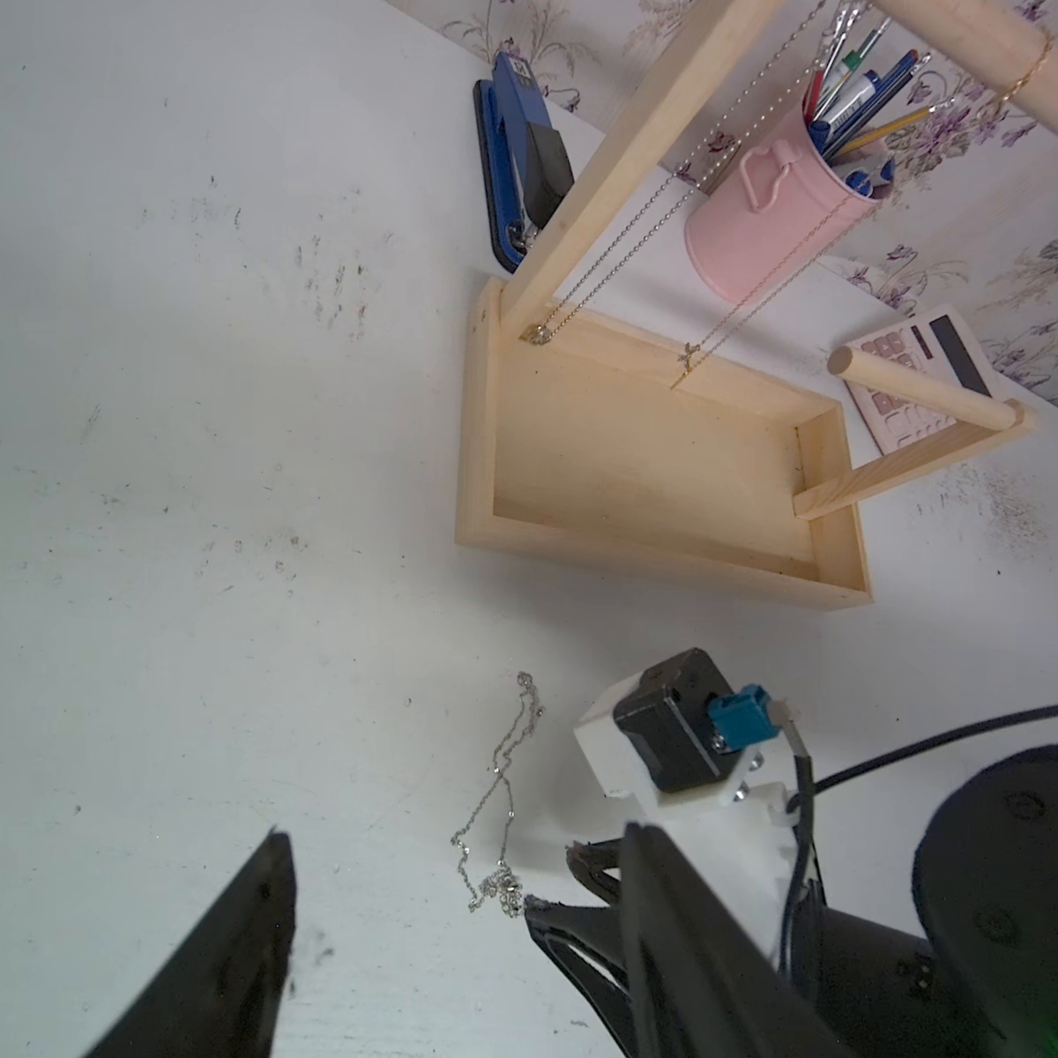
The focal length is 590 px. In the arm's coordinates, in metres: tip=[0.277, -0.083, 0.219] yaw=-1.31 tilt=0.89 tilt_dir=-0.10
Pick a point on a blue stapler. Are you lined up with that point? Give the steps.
Blue stapler: pixel (523, 156)
Where the gripper would land, going straight down: (290, 785)
Offset right in the image ≈ 0.107 m
Offset up in the image ≈ 0.359 m
Image right, in the arm's axes = (cos(yaw), sin(yaw)) = (cos(-1.31), sin(-1.31)) = (0.258, -0.966)
Image up, in the arm's axes = (-sin(yaw), cos(yaw)) = (0.966, 0.258)
Move = offset right × image right + offset up × image up = 0.107 × (0.258, -0.966) + 0.359 × (0.966, 0.258) = (0.374, -0.011) m
New position = tip + move = (0.277, -0.083) + (0.374, -0.011) = (0.651, -0.094) m
Distance to move = √(0.374² + (-0.011)²) = 0.374 m
Lined up (within 0.02 m)? 0.374 ≥ 0.02, so no
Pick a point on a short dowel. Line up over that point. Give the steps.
Short dowel: pixel (864, 368)
Where the gripper would land, going straight down: (290, 785)
Offset right in the image ≈ 0.236 m
Offset up in the image ≈ 0.180 m
Image right, in the arm's axes = (cos(yaw), sin(yaw)) = (cos(-1.31), sin(-1.31)) = (0.258, -0.966)
Image up, in the arm's axes = (-sin(yaw), cos(yaw)) = (0.966, 0.258)
Move = offset right × image right + offset up × image up = 0.236 × (0.258, -0.966) + 0.180 × (0.966, 0.258) = (0.235, -0.182) m
New position = tip + move = (0.277, -0.083) + (0.235, -0.182) = (0.512, -0.265) m
Distance to move = √(0.235² + (-0.182)²) = 0.297 m
Lined up before moving (within 0.02 m)? 0.297 ≥ 0.02, so no
